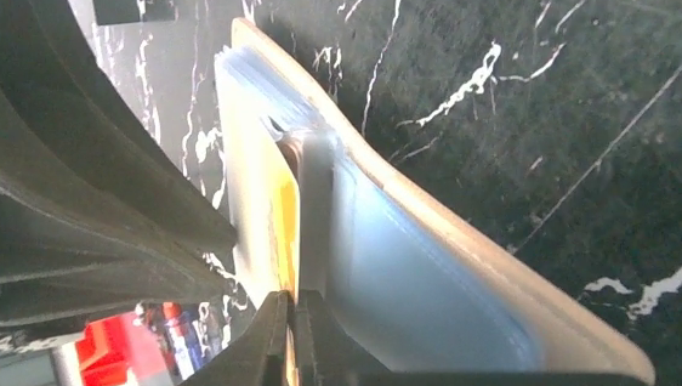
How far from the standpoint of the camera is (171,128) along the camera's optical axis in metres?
0.304

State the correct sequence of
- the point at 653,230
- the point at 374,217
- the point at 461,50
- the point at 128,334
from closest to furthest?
the point at 653,230
the point at 461,50
the point at 374,217
the point at 128,334

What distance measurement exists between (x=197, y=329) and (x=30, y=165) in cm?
26.4

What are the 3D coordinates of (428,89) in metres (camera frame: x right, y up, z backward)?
(0.019, 0.022, -0.117)

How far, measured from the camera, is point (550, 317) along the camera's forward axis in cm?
9.7

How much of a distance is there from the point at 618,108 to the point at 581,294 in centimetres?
3.2

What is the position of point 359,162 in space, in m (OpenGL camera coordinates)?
(0.004, 0.007, -0.132)

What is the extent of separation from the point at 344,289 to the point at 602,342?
0.078 metres

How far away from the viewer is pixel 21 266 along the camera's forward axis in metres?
0.147

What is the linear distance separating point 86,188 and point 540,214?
114 millimetres

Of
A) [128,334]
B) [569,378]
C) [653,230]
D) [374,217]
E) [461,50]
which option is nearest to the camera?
[569,378]

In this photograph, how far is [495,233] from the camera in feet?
0.357

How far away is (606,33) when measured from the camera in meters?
0.083

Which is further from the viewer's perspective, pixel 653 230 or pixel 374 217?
pixel 374 217

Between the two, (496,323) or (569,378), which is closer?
(569,378)

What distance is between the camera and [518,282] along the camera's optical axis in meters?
0.102

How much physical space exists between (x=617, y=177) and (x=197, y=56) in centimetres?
19.7

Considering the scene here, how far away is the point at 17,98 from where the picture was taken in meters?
0.147

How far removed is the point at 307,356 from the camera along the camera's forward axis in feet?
0.300

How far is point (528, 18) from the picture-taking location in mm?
94

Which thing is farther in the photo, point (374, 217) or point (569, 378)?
point (374, 217)

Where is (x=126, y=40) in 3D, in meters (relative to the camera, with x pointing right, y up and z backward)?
(-0.147, 0.104, -0.358)

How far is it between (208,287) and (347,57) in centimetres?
8.9
